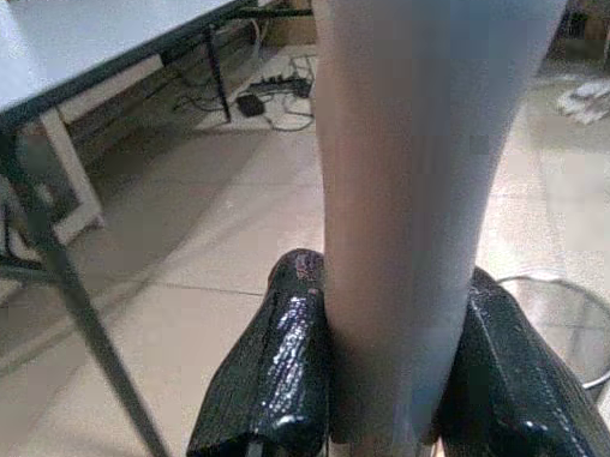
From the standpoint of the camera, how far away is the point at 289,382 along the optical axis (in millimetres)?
58

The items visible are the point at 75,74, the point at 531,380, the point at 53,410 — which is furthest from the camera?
the point at 53,410

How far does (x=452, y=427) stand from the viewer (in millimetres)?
66

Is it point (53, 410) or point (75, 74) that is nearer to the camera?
point (75, 74)

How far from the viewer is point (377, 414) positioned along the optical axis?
0.069 m

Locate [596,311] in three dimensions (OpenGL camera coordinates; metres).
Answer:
(0.457, -0.130, -0.731)

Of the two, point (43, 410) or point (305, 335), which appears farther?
point (43, 410)

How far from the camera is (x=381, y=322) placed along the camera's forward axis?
61 mm

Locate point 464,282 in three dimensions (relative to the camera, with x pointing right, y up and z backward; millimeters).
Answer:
(20, -7, -61)

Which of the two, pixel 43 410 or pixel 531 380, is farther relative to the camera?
pixel 43 410

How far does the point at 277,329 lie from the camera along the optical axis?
6.3 cm

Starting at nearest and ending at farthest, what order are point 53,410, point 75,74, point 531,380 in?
point 531,380
point 75,74
point 53,410

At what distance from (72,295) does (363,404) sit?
0.683 m

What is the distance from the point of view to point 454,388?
6.5 cm

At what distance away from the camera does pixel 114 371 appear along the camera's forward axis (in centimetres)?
73.6

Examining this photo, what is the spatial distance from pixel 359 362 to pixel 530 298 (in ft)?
2.641

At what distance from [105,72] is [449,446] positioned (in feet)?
2.085

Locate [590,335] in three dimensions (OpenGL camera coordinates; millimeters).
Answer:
(462, -173, -755)

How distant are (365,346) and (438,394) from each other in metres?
0.014

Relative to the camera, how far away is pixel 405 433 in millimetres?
71

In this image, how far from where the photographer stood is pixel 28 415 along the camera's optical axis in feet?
3.205

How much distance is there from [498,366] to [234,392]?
3.2 cm
